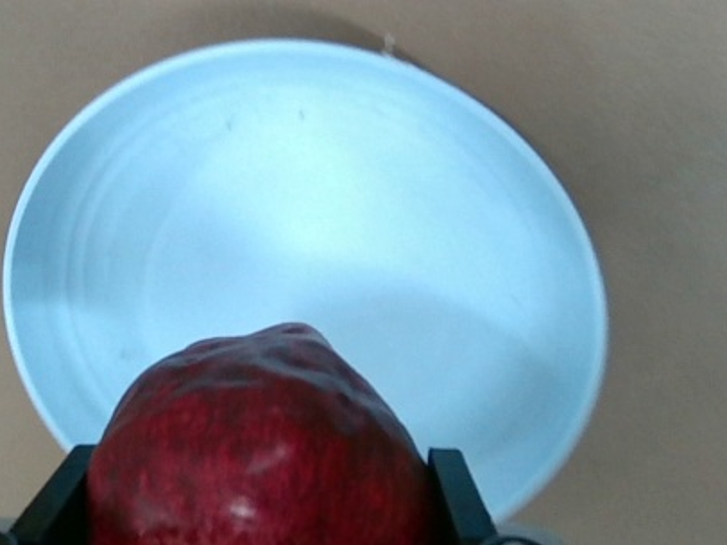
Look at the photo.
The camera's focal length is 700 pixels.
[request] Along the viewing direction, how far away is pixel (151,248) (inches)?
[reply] ~9.4 inches
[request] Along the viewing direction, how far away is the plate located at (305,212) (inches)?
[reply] ~9.1 inches
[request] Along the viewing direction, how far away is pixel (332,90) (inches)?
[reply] ~8.1 inches
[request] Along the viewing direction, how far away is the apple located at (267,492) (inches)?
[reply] ~4.7 inches
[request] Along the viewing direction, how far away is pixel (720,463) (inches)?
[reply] ~10.9 inches
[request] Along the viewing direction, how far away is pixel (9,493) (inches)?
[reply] ~12.0 inches
